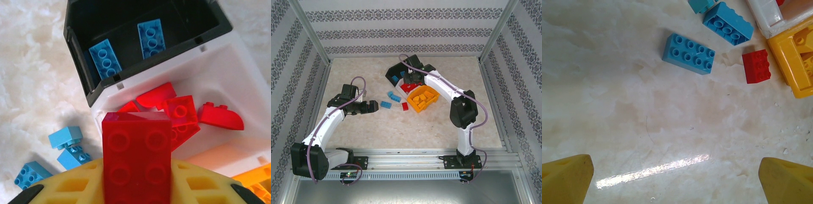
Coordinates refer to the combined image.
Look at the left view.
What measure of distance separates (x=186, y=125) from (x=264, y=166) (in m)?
0.082

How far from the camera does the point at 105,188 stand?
79 mm

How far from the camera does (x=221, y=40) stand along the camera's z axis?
0.161 m

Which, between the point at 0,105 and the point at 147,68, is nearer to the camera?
the point at 147,68

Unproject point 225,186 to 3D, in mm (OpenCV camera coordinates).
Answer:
(33, 31, 61)

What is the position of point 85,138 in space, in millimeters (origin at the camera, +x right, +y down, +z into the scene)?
(-76, 52, 250)

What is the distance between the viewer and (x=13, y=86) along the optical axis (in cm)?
28.2

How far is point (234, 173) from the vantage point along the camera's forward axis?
5.78 inches

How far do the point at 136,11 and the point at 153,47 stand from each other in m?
0.070

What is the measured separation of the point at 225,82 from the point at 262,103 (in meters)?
0.054

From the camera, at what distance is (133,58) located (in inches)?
9.89

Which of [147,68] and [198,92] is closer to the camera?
[147,68]

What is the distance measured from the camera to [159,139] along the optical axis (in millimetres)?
74

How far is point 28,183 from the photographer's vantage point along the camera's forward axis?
0.769 feet

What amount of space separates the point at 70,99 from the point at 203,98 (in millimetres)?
199

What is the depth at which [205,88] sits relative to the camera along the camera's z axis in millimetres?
229

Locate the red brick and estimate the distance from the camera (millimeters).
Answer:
(136, 157), 76 millimeters

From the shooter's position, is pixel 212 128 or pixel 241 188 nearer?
pixel 241 188
